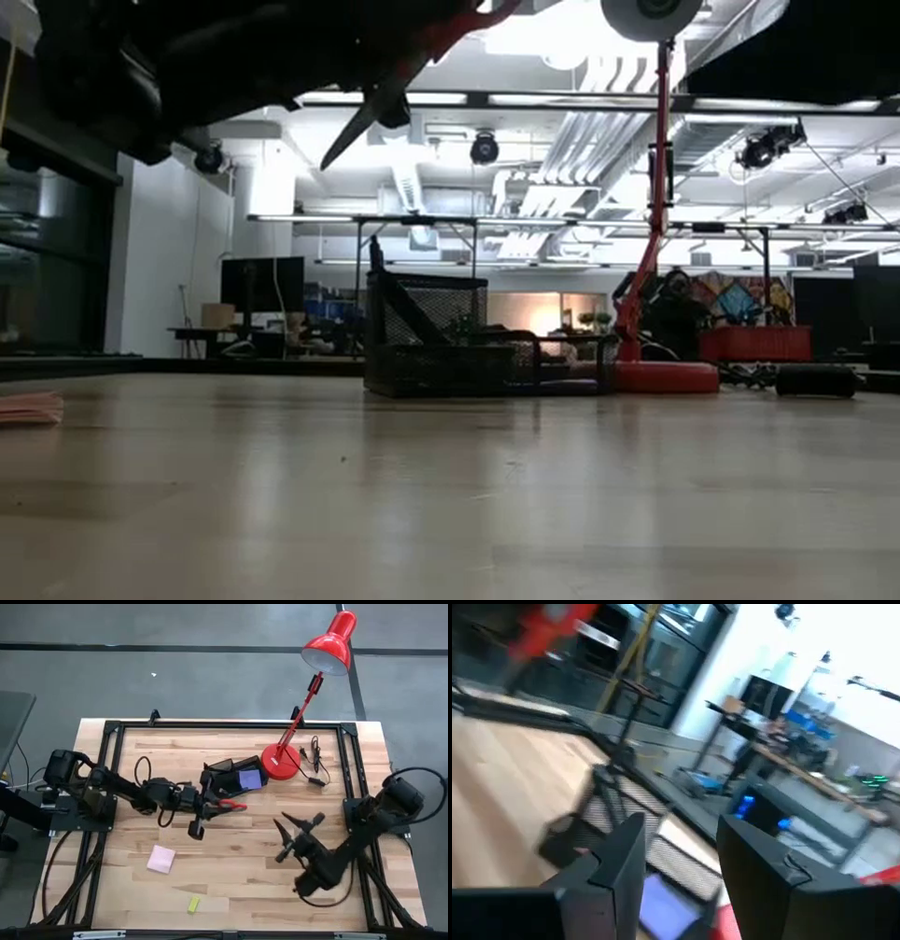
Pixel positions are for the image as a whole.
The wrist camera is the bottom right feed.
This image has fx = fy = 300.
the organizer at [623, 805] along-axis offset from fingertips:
0.243m
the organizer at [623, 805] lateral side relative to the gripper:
left
